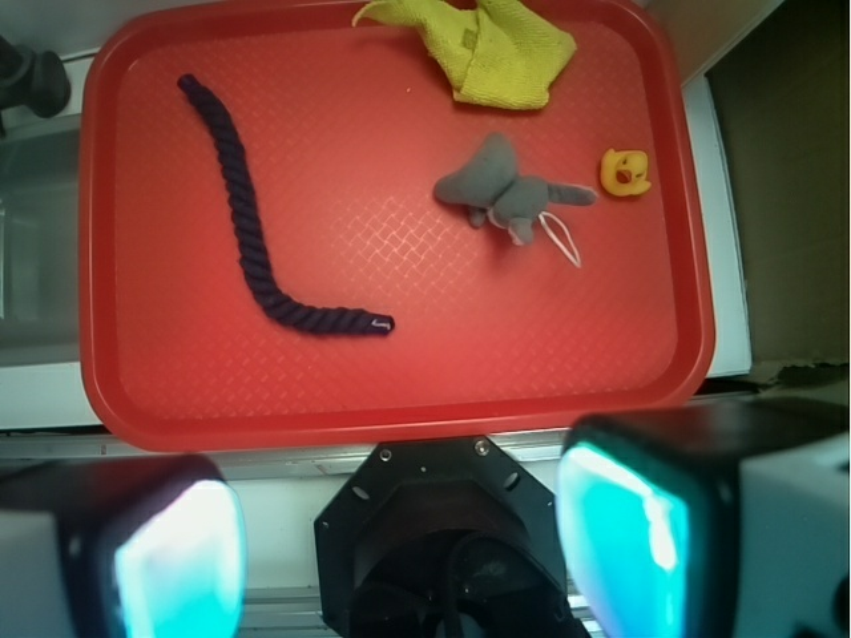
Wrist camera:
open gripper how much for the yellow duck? 3.0 cm
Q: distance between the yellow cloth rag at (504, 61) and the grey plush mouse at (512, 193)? 10.0 cm
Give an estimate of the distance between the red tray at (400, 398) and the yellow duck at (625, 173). 20.7 cm
